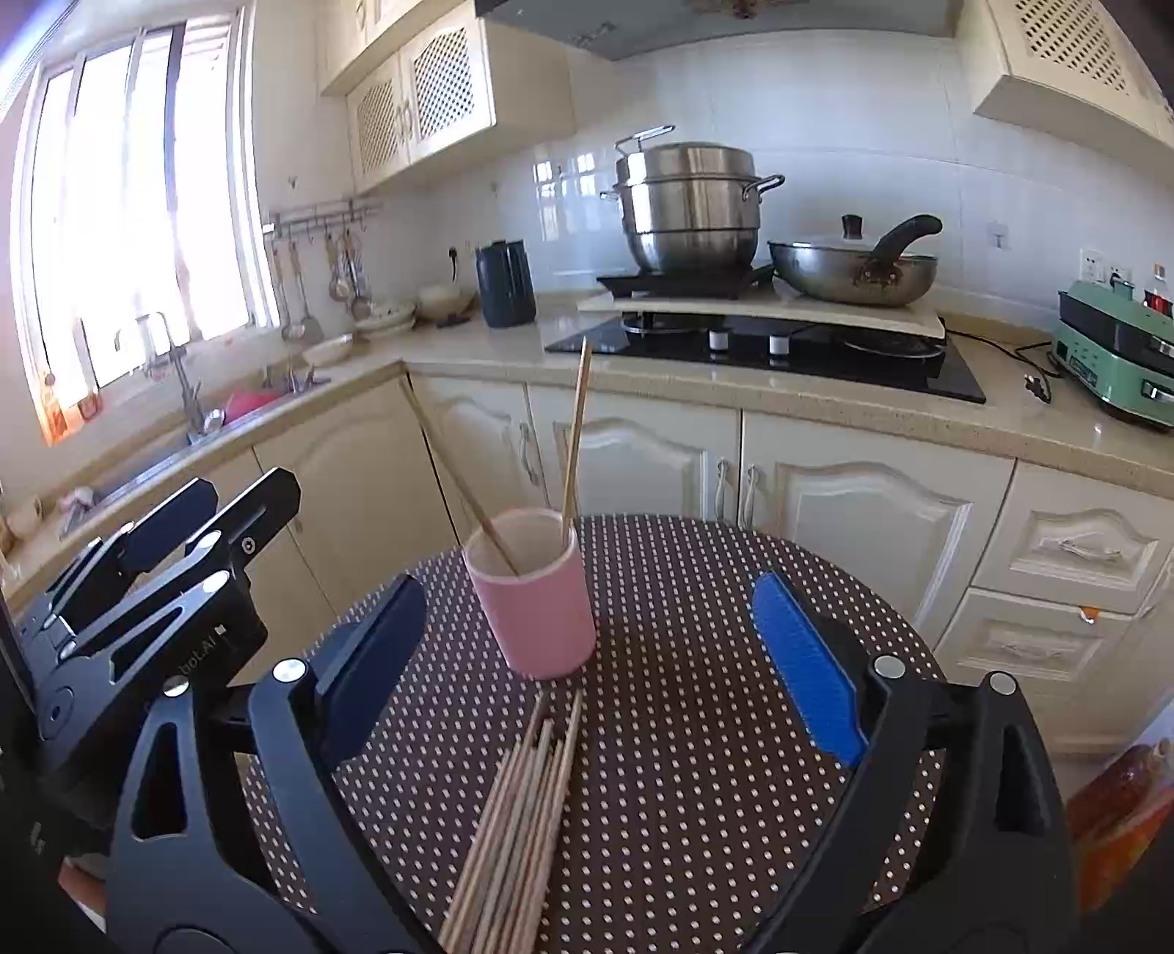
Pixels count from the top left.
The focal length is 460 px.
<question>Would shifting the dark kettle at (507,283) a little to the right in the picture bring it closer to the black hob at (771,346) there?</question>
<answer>yes</answer>
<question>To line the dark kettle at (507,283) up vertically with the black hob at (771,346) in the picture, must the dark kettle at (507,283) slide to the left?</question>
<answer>no</answer>
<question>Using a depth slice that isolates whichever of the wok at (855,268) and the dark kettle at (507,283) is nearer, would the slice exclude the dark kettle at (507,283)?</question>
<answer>yes</answer>
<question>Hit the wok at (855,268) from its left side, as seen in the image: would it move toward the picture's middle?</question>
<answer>no</answer>
